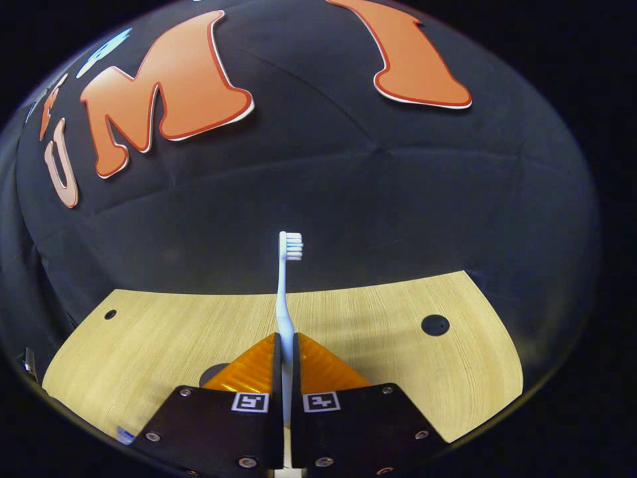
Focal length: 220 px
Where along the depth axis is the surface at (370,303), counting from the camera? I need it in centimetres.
37.6 centimetres from the camera.

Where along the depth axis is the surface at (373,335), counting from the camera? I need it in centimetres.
30.6 centimetres from the camera.

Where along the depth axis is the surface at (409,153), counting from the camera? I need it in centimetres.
25.8 centimetres from the camera.

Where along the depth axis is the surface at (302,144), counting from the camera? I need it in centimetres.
25.1 centimetres from the camera.

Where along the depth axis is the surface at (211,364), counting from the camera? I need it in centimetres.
26.7 centimetres from the camera.

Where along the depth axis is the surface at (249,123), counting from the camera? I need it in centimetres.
22.6 centimetres from the camera.

